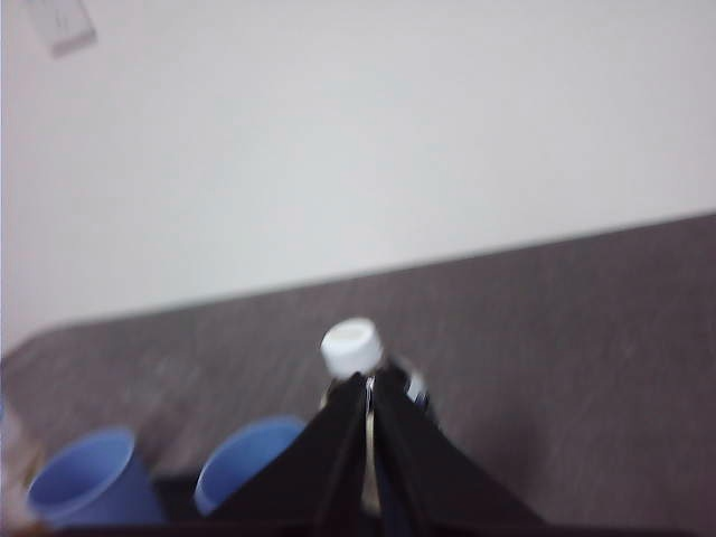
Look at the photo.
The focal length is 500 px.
Question: How far to the left or right of where the gripper is pointing is the blue cup at 68,486?
Answer: left 0.243 m

Question: wrist camera: gripper needs up or down to point at the blue cup at 68,486?
Answer: down

Question: How much more must the gripper move forward for its fingers to be level with the blue cup at 68,486?
Answer: 0.214 m

